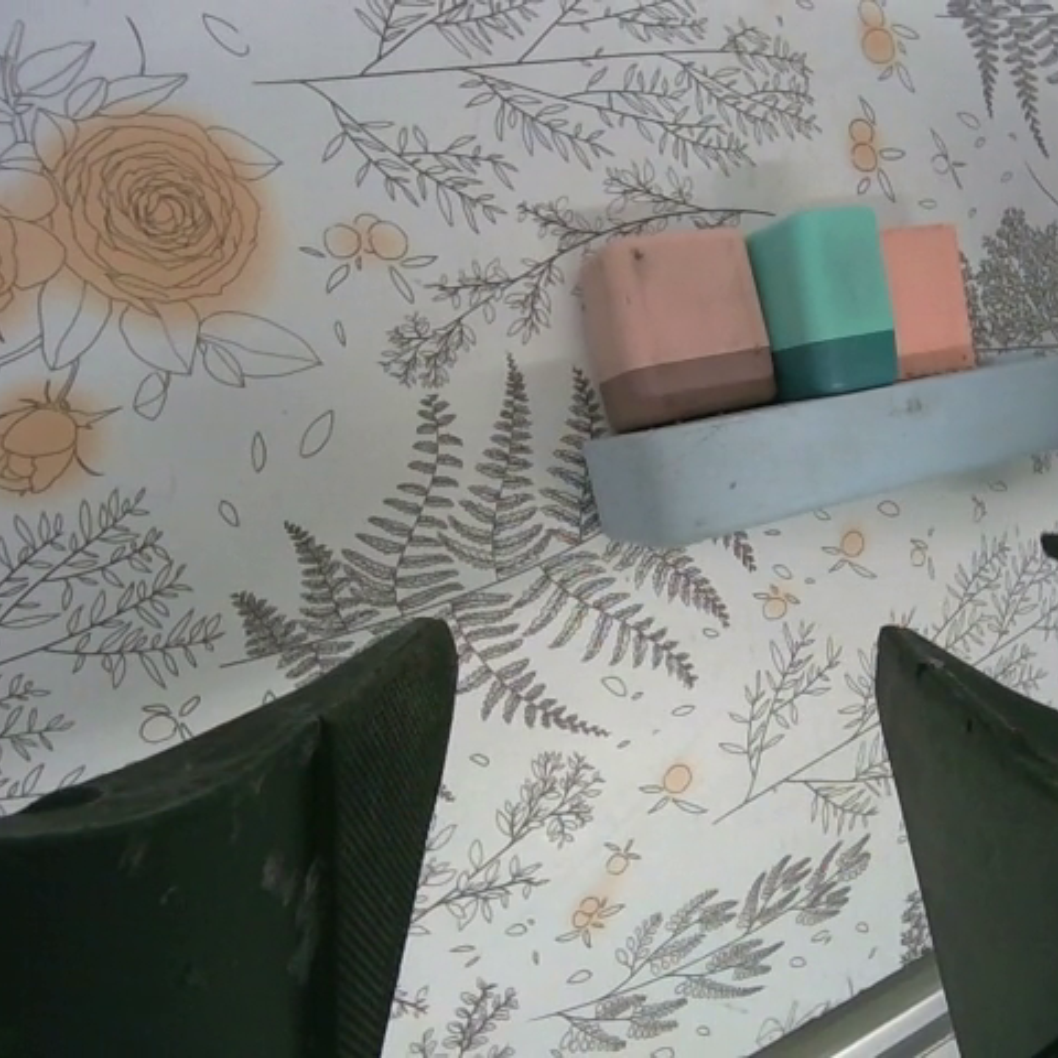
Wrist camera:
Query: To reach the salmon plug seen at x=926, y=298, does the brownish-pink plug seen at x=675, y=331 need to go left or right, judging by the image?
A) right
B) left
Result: A) right
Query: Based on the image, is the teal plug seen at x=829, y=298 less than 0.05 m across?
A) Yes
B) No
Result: A) Yes
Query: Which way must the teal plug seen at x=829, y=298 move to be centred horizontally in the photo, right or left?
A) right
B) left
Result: B) left
